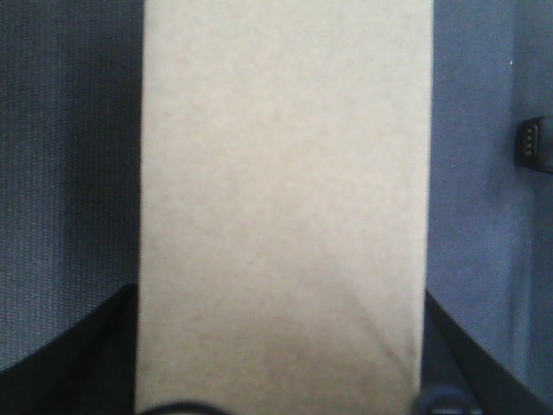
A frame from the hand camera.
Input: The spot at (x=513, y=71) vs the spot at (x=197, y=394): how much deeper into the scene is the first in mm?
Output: 193
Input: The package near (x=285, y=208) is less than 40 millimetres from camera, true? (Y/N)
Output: N.
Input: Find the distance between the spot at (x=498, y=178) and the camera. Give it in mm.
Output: 265
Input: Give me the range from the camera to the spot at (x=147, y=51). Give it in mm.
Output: 78
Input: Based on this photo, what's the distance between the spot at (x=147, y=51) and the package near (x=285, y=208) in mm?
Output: 38
